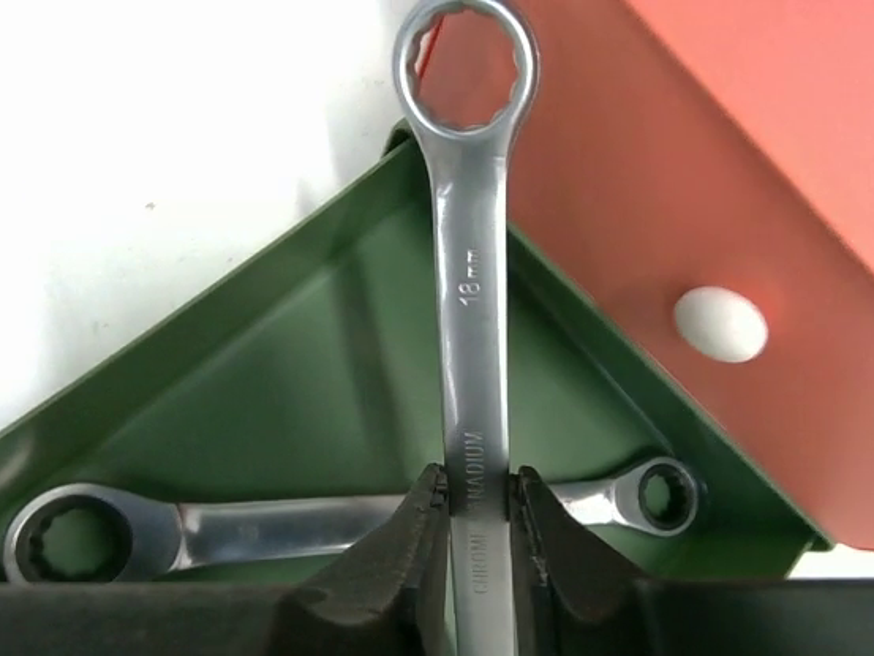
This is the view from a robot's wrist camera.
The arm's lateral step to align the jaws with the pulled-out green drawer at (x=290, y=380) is 6 cm left.
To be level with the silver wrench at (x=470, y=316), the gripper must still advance 1 cm.
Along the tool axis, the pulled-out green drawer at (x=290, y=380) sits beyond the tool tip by 6 cm.
